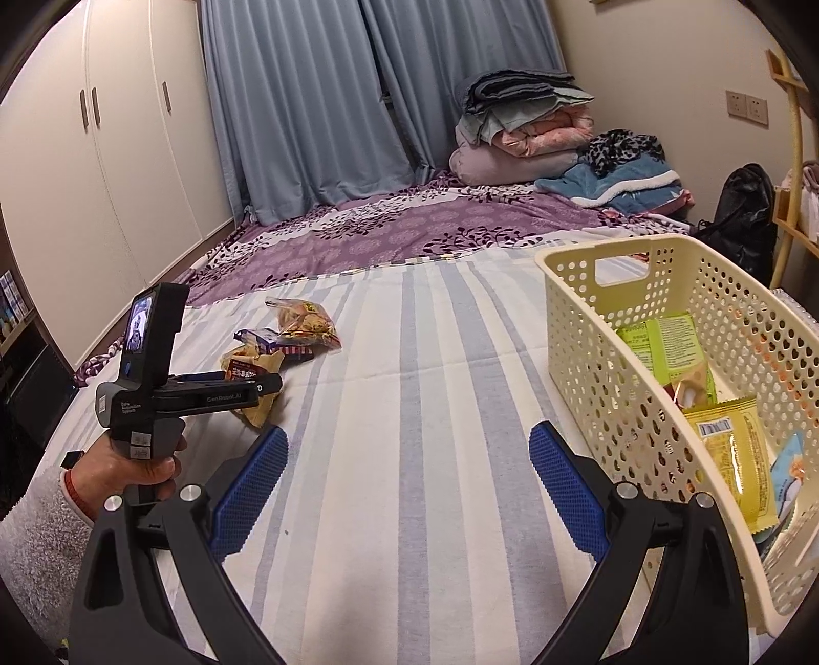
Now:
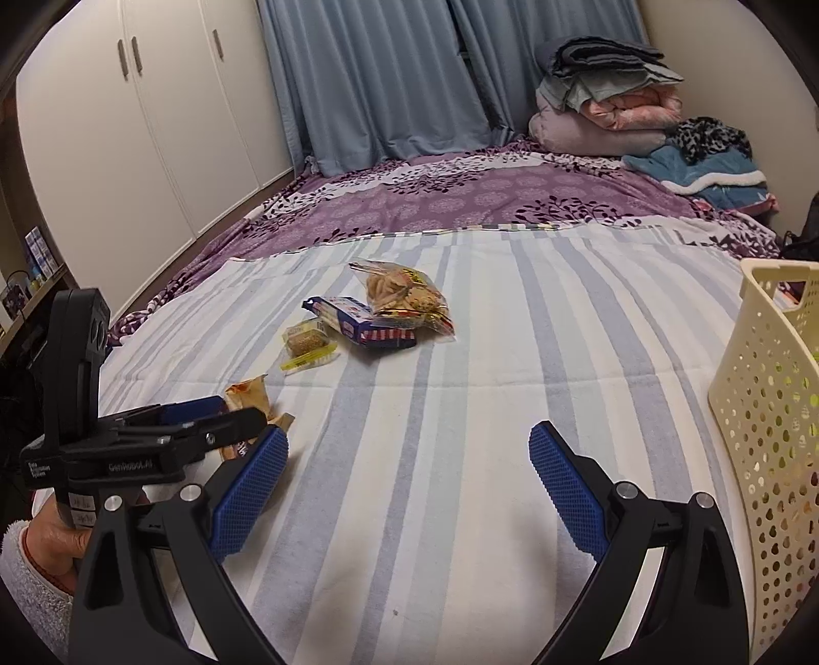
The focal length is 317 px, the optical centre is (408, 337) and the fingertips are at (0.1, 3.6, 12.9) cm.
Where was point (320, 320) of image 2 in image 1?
[246, 347]
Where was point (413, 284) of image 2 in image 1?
[308, 312]
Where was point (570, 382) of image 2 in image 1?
[420, 370]
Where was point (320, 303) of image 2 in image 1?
[246, 333]
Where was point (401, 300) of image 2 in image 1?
[299, 324]
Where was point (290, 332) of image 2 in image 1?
[225, 358]
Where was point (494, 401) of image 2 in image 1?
[360, 390]
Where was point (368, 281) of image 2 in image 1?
[279, 314]
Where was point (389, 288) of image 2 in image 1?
[292, 317]
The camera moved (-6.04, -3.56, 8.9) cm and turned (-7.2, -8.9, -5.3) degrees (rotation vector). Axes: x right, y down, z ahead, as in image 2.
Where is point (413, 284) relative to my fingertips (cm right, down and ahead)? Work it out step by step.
Match in image 1: (308, 312)
Lens distortion: too large to triangulate
Estimated depth ≈ 26.7 cm
Right of the camera = (x − centre x) × depth ÷ focal length = (413 − 408) × 26.7 ÷ 317 = 0.4 cm
Down from the camera = (y − centre y) × depth ÷ focal length = (284 − 337) × 26.7 ÷ 317 = -4.5 cm
From the fingertips = (right, down, depth) − fingertips = (0.4, -4.5, 26.7) − (0.1, 3.6, 12.9) = (0.3, -8.1, 13.8) cm
Between the fingers? no
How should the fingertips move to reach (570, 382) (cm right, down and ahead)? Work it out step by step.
Match in image 1: (420, 370)
Lens distortion: too large to triangulate
Estimated depth ≈ 20.3 cm
Right of the camera ≈ 11.5 cm
Down from the camera ≈ 3.2 cm
From the fingertips = (right, down, depth) − fingertips = (11.5, 3.2, 20.3) − (0.1, 3.6, 12.9) = (11.4, -0.4, 7.4) cm
Between the fingers? no
